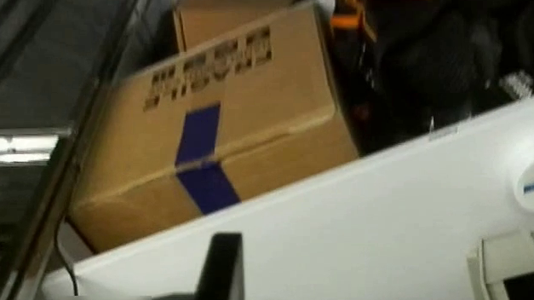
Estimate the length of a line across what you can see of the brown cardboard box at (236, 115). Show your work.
True size ≈ 32.1 cm
Edge pixels: (82, 173), (331, 81)
Apparent size = √((331 - 82)² + (173 - 81)²) = 265 px
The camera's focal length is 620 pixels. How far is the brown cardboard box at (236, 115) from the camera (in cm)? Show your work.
Depth = focal length · true size / apparent size = 620 · 32.1 / 265 = 75.1 cm
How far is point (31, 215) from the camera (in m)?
0.647
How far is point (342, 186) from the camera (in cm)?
60.0
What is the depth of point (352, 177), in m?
0.594
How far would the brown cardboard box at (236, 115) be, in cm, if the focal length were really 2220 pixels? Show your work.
Depth = focal length · true size / apparent size = 2220 · 32.1 / 265 = 268.9 cm
